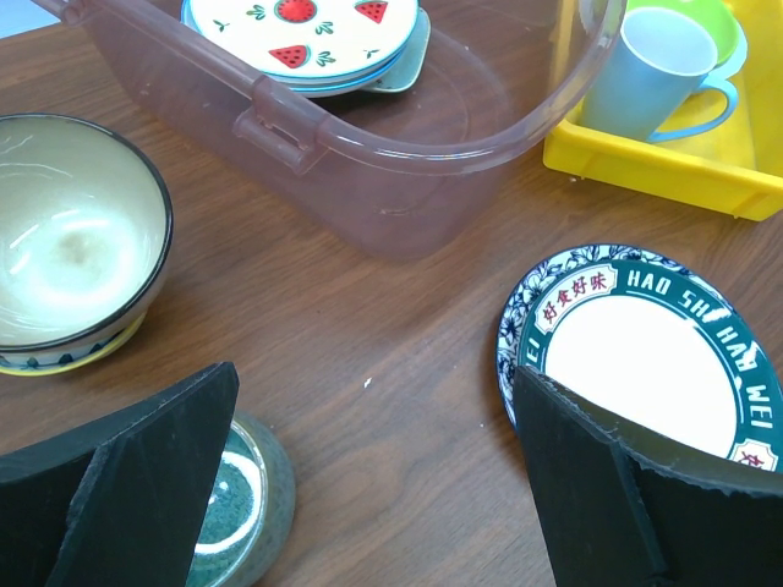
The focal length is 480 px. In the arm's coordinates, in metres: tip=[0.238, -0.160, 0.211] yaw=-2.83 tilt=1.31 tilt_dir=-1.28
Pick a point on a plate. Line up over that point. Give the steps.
Plate: pixel (616, 321)
Going straight down, the gripper lands at: (363, 463)
Error right in the picture ≈ 0.194 m
Error up in the picture ≈ 0.104 m
Picture right, in the arm's axes = (cos(yaw), sin(yaw)) = (cos(-2.83), sin(-2.83)) = (-0.952, -0.307)
Picture up, in the arm's axes = (-sin(yaw), cos(yaw)) = (0.307, -0.952)
Move = error right × picture right + error up × picture up = 0.194 × (-0.952, -0.307) + 0.104 × (0.307, -0.952) = (-0.153, -0.159) m
Target = tip + move = (0.238, -0.160) + (-0.153, -0.159) = (0.085, -0.319) m
Length of the move = √((-0.153)² + (-0.159)²) = 0.221 m
Lined up before the move (within 0.02 m)? 0.221 ≥ 0.02, so no
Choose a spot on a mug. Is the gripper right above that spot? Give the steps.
Mug: pixel (662, 61)
Going straight down, the gripper lands at: (363, 463)
Error right in the picture ≈ 0.238 m
Error up in the picture ≈ 0.306 m
Picture right, in the arm's axes = (cos(yaw), sin(yaw)) = (cos(-2.83), sin(-2.83)) = (-0.952, -0.307)
Picture up, in the arm's axes = (-sin(yaw), cos(yaw)) = (0.307, -0.952)
Move = error right × picture right + error up × picture up = 0.238 × (-0.952, -0.307) + 0.306 × (0.307, -0.952) = (-0.133, -0.364) m
Target = tip + move = (0.238, -0.160) + (-0.133, -0.364) = (0.105, -0.524) m
Length of the move = √((-0.133)² + (-0.364)²) = 0.388 m
Lined up (within 0.02 m)? 0.388 ≥ 0.02, so no
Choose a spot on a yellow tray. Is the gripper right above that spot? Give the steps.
Yellow tray: pixel (724, 170)
Going straight down, the gripper lands at: (363, 463)
Error right in the picture ≈ 0.292 m
Error up in the picture ≈ 0.223 m
Picture right, in the arm's axes = (cos(yaw), sin(yaw)) = (cos(-2.83), sin(-2.83)) = (-0.952, -0.307)
Picture up, in the arm's axes = (-sin(yaw), cos(yaw)) = (0.307, -0.952)
Move = error right × picture right + error up × picture up = 0.292 × (-0.952, -0.307) + 0.223 × (0.307, -0.952) = (-0.210, -0.302) m
Target = tip + move = (0.238, -0.160) + (-0.210, -0.302) = (0.028, -0.462) m
Length of the move = √((-0.210)² + (-0.302)²) = 0.368 m
Lined up (within 0.02 m)? 0.368 ≥ 0.02, so no
